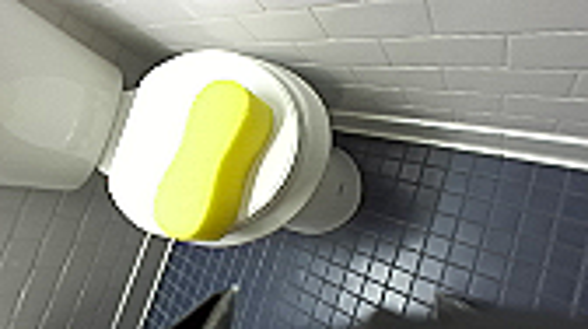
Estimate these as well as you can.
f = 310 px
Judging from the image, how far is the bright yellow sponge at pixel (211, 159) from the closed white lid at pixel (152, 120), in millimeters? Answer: 304 millimeters
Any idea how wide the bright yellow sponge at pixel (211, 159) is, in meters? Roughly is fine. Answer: 0.11 meters
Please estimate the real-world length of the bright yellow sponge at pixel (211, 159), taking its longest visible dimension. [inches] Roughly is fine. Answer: 9 inches
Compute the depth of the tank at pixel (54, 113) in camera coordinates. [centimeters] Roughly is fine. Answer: 67 centimeters
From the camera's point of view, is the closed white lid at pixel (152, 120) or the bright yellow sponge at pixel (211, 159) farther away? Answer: the closed white lid
